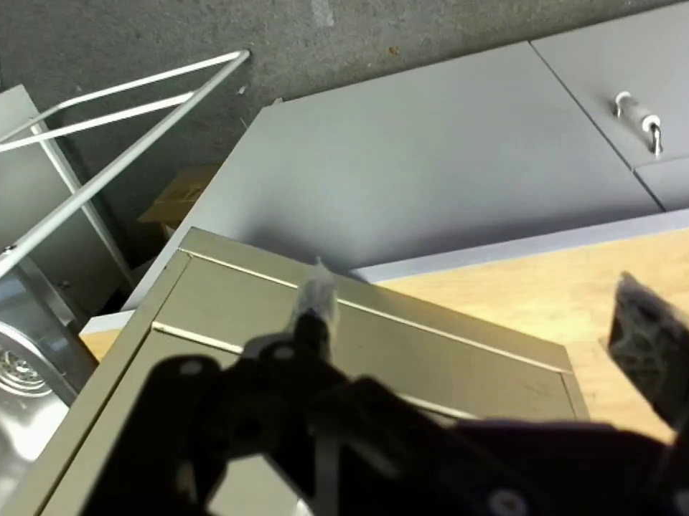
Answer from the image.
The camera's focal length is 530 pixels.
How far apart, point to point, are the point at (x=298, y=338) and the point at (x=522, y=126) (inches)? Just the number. 27.6
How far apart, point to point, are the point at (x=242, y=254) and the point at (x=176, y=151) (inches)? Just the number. 41.5
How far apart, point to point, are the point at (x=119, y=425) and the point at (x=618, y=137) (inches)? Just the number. 24.4
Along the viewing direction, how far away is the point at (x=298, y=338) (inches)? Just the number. 4.9
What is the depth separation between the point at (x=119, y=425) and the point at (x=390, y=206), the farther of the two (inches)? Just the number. 13.6
